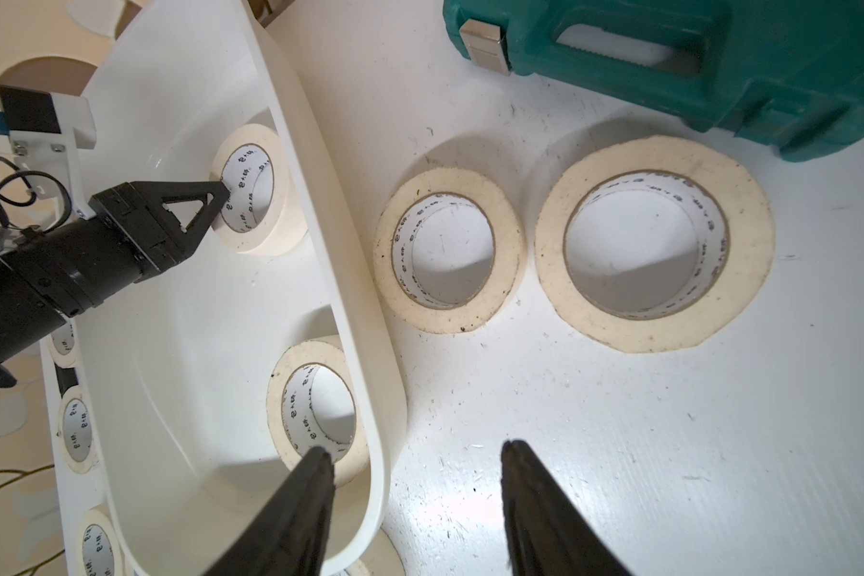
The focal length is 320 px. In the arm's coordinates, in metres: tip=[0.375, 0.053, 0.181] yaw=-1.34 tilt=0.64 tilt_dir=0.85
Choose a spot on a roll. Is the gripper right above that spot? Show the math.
Roll: pixel (668, 166)
Going straight down, the gripper lands at: (498, 362)
Gap right in the image ≈ 0.100 m
Gap up in the image ≈ 0.116 m
Image right, in the arm's axes = (cos(yaw), sin(yaw)) = (cos(-1.34), sin(-1.34)) = (0.229, -0.973)
Image up, in the arm's axes = (-sin(yaw), cos(yaw)) = (0.973, 0.229)
Move = gap right × image right + gap up × image up = 0.100 × (0.229, -0.973) + 0.116 × (0.973, 0.229) = (0.136, -0.071) m
Goal = tip + move = (0.375, 0.053) + (0.136, -0.071) = (0.511, -0.018) m
Length of the move = √(0.136² + (-0.071)²) = 0.153 m
Lined up (within 0.02 m)? 0.153 ≥ 0.02, so no
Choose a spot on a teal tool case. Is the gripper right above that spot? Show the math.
Teal tool case: pixel (776, 85)
Going straight down, the gripper lands at: (498, 362)
Gap right in the image ≈ 0.138 m
Gap up in the image ≈ 0.141 m
Image right, in the arm's axes = (cos(yaw), sin(yaw)) = (cos(-1.34), sin(-1.34)) = (0.229, -0.973)
Image up, in the arm's axes = (-sin(yaw), cos(yaw)) = (0.973, 0.229)
Move = gap right × image right + gap up × image up = 0.138 × (0.229, -0.973) + 0.141 × (0.973, 0.229) = (0.169, -0.102) m
Goal = tip + move = (0.375, 0.053) + (0.169, -0.102) = (0.544, -0.049) m
Length of the move = √(0.169² + (-0.102)²) = 0.197 m
Lined up (within 0.02 m)? 0.197 ≥ 0.02, so no
